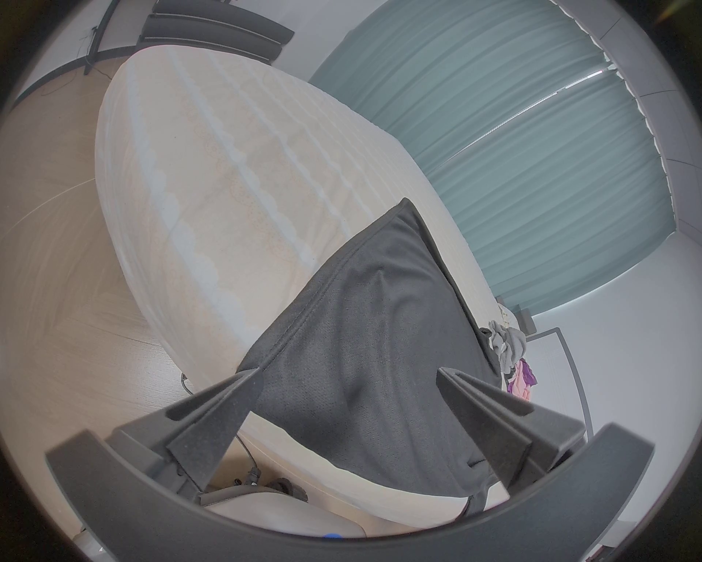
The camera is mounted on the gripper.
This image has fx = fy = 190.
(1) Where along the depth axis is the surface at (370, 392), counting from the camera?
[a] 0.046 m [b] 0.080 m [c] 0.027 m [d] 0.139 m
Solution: [d]
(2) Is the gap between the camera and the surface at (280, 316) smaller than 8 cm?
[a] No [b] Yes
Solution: [a]
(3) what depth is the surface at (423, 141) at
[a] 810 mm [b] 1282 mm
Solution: [b]
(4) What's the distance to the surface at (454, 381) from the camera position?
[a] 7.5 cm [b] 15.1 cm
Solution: [a]
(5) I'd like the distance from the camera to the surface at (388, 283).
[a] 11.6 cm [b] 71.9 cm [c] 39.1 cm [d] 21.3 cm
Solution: [d]
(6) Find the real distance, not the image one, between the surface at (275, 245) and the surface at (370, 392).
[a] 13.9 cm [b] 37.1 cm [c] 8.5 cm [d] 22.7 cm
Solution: [a]
